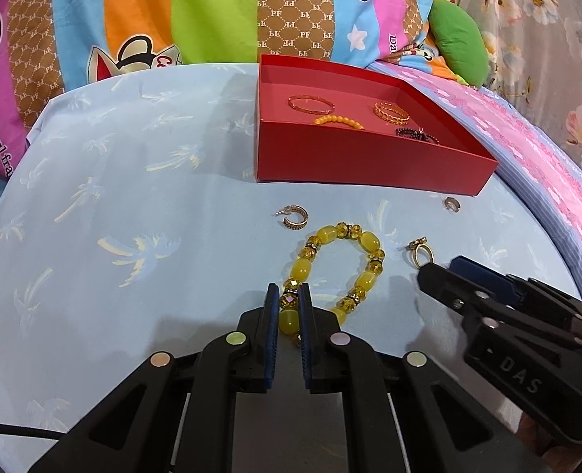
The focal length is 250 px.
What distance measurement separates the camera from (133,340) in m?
0.101

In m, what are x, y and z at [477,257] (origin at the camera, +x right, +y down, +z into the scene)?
(0.157, 0.019, 0.166)

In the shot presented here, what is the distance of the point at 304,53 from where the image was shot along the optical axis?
1.154 ft

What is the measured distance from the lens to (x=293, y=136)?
151 mm

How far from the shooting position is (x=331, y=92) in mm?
330

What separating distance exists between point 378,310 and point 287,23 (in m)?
0.436

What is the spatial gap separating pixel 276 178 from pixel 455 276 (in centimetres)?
13.7

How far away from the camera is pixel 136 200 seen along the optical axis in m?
0.156

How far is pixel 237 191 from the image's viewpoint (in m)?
0.173

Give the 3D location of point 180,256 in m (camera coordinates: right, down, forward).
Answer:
(-0.065, 0.012, 0.135)

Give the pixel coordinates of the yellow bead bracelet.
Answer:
(339,270)

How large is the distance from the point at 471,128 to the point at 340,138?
30.6cm

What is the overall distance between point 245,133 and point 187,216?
0.113 meters

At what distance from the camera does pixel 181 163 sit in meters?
0.187

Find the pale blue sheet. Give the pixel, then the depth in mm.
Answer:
(125,206), 151 mm

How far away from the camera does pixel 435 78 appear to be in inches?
18.67

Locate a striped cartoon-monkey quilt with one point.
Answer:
(146, 16)

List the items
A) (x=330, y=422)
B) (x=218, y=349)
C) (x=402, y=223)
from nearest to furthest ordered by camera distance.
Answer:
(x=218, y=349)
(x=330, y=422)
(x=402, y=223)

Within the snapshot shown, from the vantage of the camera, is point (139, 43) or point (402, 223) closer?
point (402, 223)

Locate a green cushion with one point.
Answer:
[458, 41]

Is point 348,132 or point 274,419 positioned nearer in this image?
point 274,419
